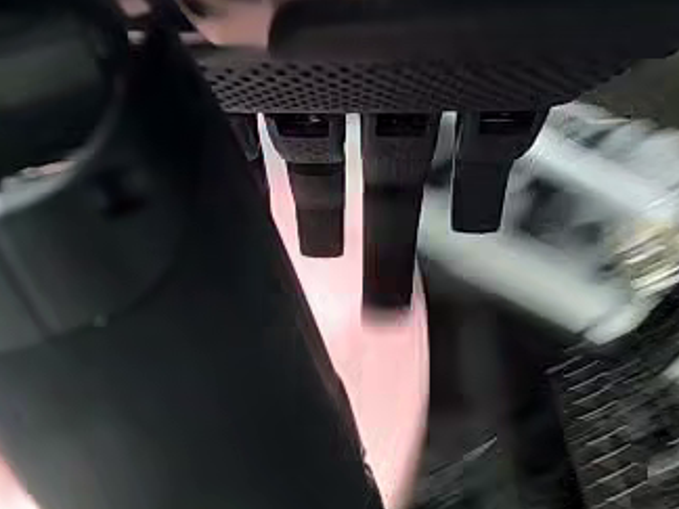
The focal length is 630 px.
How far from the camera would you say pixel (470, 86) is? I'd estimate 3.0 inches.
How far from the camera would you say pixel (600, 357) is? I'd estimate 22.8 inches.
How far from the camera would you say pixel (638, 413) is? I'd estimate 20.7 inches.
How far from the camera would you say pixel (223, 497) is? I'd estimate 2.4 inches.
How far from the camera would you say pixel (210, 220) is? I'd estimate 2.2 inches.
